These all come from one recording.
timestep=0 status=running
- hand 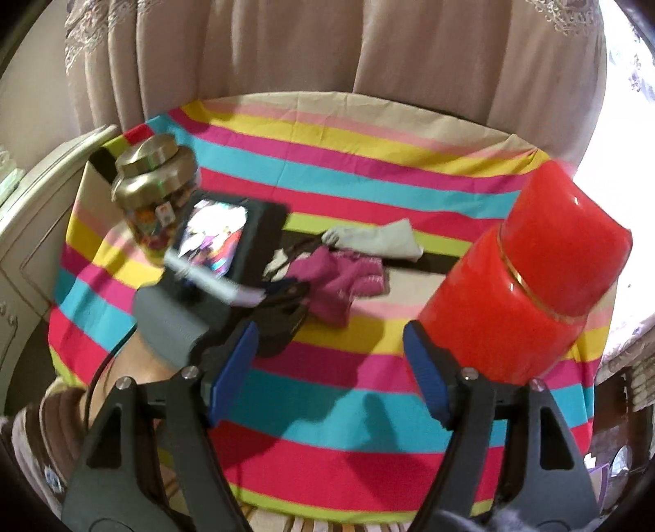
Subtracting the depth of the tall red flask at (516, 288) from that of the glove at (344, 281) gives eighteen centimetres.
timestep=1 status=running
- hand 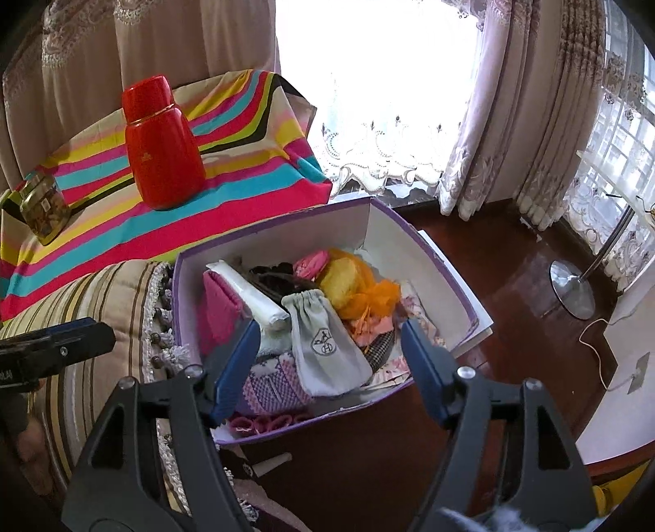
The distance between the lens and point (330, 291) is thirty-one centimetres.
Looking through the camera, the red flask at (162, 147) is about thirty centimetres away.
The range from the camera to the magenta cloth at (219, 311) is twenty-six centimetres.
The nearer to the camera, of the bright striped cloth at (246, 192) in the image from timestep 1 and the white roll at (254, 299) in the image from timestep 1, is the white roll.
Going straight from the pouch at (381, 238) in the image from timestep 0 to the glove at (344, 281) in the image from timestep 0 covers seven centimetres.
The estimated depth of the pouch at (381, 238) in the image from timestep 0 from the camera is thirty-one centimetres.
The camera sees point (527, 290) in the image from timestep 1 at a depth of one hundred one centimetres.
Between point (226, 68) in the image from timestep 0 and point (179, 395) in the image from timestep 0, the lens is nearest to point (179, 395) in the image from timestep 0.
